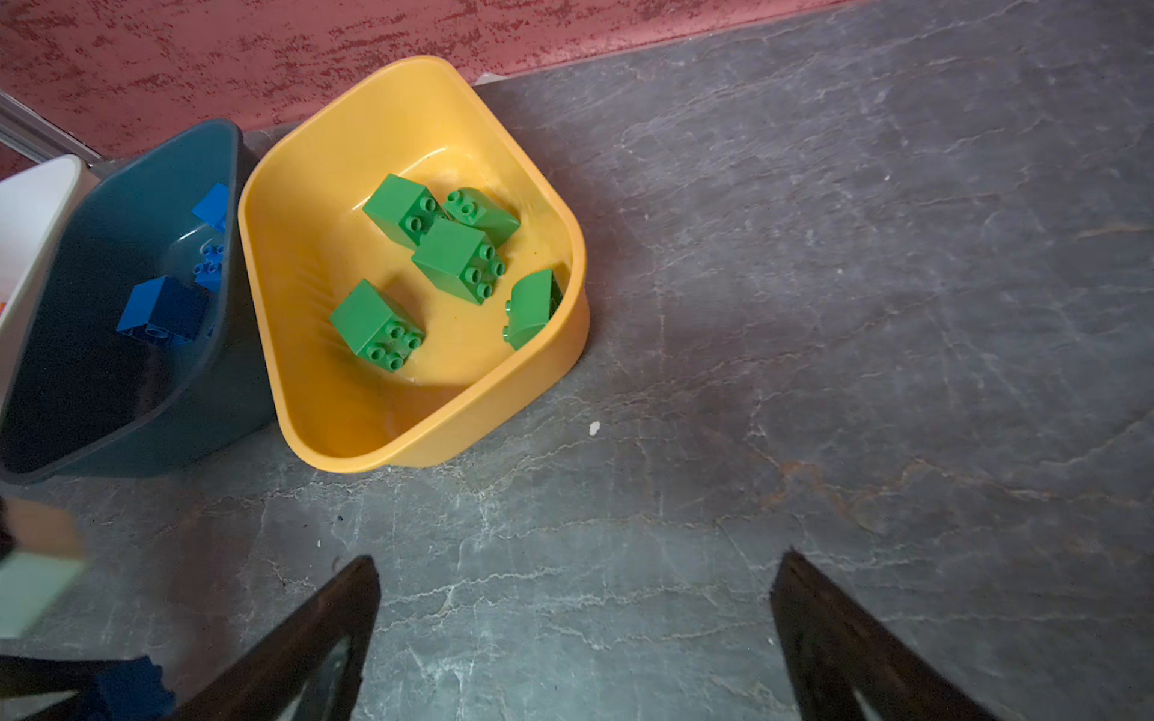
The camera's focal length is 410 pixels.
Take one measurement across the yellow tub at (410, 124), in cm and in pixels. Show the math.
Actual size ≈ 16.2 cm
Edge pixels: (269, 370), (540, 173)
Size in the image = √((540 − 269)² + (370 − 173)²) = 335 px
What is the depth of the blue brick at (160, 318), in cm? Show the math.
Actual size ≈ 5.3 cm
Edge pixels: (152, 344), (175, 279)
Size in the image = √((175 − 152)² + (344 − 279)²) = 69 px
Depth = focal length × actual size ÷ size in the image = 410 × 5.3 ÷ 69 = 31.5 cm
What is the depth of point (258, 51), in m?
0.38
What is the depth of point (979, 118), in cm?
22.3
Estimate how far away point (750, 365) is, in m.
0.21
